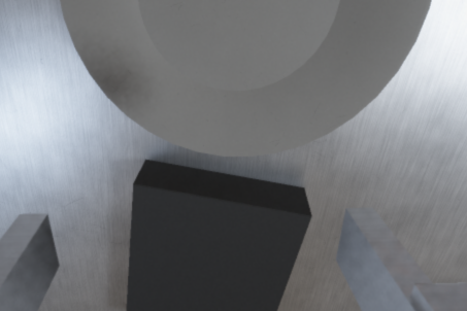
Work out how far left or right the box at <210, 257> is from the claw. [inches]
right by 0.4 inches

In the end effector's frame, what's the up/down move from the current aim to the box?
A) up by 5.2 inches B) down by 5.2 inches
B)

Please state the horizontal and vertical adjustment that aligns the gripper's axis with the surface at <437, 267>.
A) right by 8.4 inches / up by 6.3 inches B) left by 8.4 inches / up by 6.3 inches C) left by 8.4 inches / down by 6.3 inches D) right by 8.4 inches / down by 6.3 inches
D)

